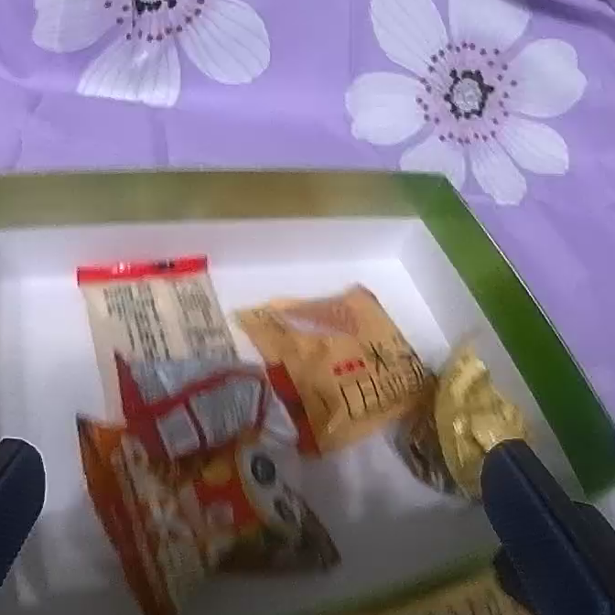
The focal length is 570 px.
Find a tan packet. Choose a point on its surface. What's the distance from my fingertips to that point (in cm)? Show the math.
Where the fingertips would meet: pixel (264, 431), depth ≈ 13.1 cm
Tan packet: pixel (343, 371), depth ≈ 24.5 cm
Forward = object depth - fingertip depth = 24.5 - 13.1 = 11.4 cm
Right of the fingertips ≈ 3.5 cm
Down from the fingertips ≈ 0.3 cm
Total distance = sqrt(forward^2 + right^2 + down^2) = sqrt(11.4^2 + 3.5^2 + 0.3^2) = 11.9 cm
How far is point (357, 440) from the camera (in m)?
0.252
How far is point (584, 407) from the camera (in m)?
0.223
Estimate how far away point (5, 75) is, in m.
0.415
